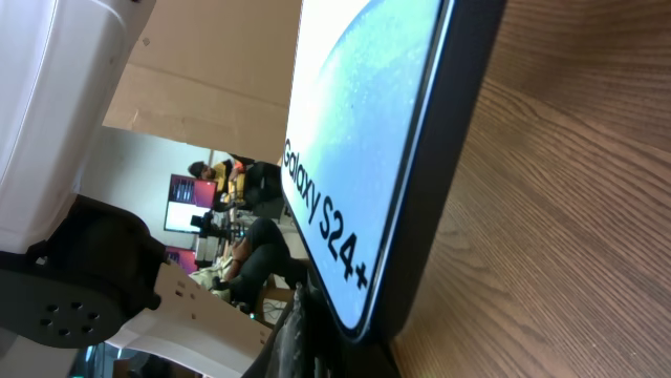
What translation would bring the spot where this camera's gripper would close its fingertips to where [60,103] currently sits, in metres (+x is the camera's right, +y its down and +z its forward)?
(-0.142, -0.079, 0.081)

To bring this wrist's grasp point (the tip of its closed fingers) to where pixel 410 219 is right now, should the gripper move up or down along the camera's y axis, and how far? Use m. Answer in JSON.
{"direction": "up", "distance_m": 0.030}

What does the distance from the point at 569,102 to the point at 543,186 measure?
0.253 ft

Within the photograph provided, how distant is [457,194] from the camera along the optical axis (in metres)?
0.407

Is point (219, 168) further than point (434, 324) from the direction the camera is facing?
Yes

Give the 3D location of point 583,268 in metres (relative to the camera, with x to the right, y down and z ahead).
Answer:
(0.196, 0.063, 0.263)

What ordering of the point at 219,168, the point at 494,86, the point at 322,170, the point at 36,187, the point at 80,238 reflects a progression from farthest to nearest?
the point at 219,168 > the point at 494,86 > the point at 80,238 > the point at 36,187 > the point at 322,170

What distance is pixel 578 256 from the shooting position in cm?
26.9

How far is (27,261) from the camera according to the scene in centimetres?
21.0

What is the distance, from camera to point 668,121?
23.3 centimetres

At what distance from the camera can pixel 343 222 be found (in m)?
0.063

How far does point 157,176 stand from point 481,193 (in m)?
4.120

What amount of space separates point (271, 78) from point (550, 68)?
2.015 feet

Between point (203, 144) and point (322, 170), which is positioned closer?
point (322, 170)

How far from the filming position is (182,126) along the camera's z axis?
0.809 metres

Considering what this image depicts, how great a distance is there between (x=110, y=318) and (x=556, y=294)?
343mm

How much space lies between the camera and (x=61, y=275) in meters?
0.217

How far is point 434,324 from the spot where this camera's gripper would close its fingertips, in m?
0.352

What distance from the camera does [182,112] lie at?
0.796m

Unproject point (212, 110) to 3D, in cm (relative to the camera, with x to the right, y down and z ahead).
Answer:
(-28.6, -18.2, 80.8)

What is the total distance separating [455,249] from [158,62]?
28.18 inches

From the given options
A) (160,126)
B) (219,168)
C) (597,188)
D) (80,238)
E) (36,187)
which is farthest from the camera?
(219,168)

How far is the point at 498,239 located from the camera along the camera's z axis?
1.120 feet

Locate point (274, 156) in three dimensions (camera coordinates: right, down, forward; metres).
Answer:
(-0.151, -0.079, 0.883)

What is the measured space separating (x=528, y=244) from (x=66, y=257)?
369 millimetres

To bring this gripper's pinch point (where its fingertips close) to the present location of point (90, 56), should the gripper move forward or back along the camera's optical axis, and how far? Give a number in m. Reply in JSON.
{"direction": "forward", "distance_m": 0.074}
